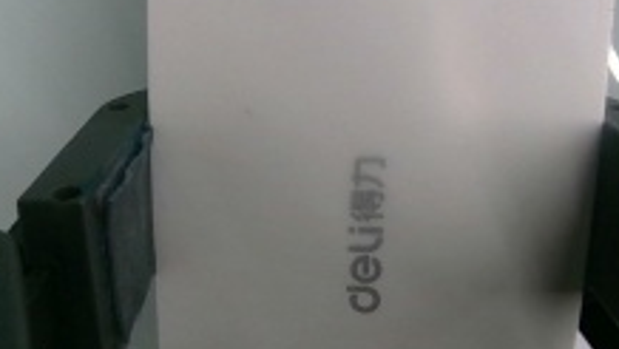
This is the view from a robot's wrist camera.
From this vantage point, how far off is pixel (x=504, y=236)?
roughly 90 millimeters
Based on this photo, what's the distance between pixel (x=535, y=211) and the eraser at (x=381, y=114)?
roughly 26 millimeters
Given 40 millimeters, is the eraser at (x=381, y=114) nearer the camera than that? Answer yes or no.
no
Between pixel (x=410, y=61) and pixel (x=407, y=1), what's the distance?
roughly 8 millimeters
the depth at pixel (x=484, y=109)?
roughly 85 millimeters
Looking at this photo, what's the depth of pixel (x=421, y=24)?
roughly 83 millimeters
